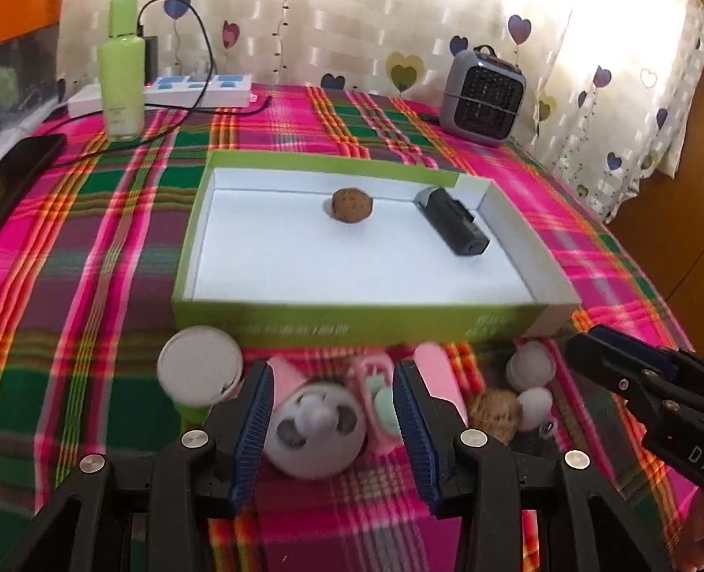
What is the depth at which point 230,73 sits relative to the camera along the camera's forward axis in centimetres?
46.8

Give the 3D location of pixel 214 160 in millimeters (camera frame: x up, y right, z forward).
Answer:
(91, -99, 234)

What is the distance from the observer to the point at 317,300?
200 mm

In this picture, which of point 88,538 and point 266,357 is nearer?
point 88,538

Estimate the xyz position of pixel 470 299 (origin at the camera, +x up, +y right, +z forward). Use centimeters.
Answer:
(-0.9, 8.0, 23.0)

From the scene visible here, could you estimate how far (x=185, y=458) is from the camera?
6.7 centimetres

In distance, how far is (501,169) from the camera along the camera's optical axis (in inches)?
16.54

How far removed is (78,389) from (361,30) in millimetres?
600

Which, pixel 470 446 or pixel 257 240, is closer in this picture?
pixel 470 446

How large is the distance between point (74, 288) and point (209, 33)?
480mm

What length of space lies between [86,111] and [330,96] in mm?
350

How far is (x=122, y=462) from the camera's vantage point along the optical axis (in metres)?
0.065

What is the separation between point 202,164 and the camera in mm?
275

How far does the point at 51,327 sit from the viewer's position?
0.144m

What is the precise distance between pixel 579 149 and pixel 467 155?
2.045ft

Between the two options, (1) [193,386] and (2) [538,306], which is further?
(2) [538,306]

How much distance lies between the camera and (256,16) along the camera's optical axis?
0.413 meters
